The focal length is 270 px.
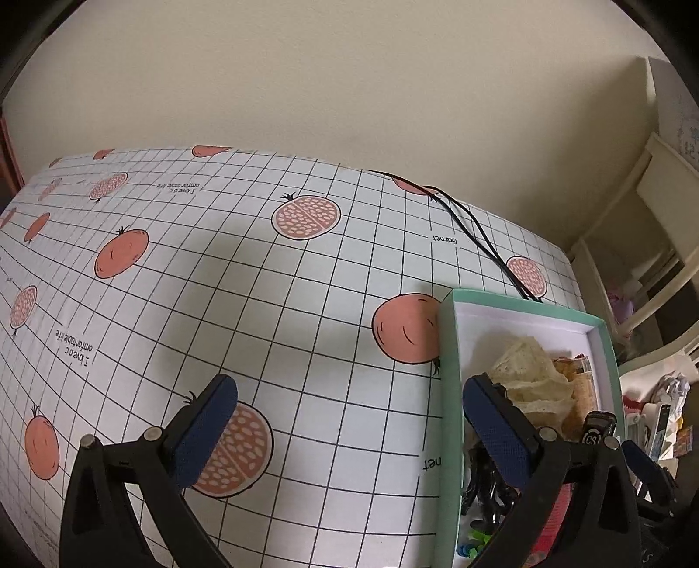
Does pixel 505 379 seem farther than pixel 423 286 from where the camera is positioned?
No

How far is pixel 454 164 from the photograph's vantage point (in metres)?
0.346

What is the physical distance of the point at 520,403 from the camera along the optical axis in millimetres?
138

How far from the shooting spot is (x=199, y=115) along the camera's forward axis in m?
0.321

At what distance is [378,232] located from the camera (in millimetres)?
257

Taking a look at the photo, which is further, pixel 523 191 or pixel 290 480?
pixel 523 191

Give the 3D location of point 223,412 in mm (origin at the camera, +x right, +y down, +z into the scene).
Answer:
(-47, 41, 86)

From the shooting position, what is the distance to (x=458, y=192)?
38.0cm

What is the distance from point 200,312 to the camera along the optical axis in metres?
0.184

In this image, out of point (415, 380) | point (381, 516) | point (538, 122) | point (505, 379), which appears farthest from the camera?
point (538, 122)

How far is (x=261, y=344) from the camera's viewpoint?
0.180m

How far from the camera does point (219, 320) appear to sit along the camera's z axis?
18.3 cm

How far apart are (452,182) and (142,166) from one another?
48.1 cm

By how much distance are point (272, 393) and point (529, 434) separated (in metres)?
0.148

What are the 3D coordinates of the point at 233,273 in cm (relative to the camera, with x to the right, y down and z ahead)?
(-9.5, -2.3, 20.7)

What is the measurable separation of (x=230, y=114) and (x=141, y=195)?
0.200 metres

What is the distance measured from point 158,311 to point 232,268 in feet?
0.240

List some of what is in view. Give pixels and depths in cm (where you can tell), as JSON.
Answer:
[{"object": "black cable", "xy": [496, 258]}, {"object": "box", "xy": [448, 393], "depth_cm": 16.5}]
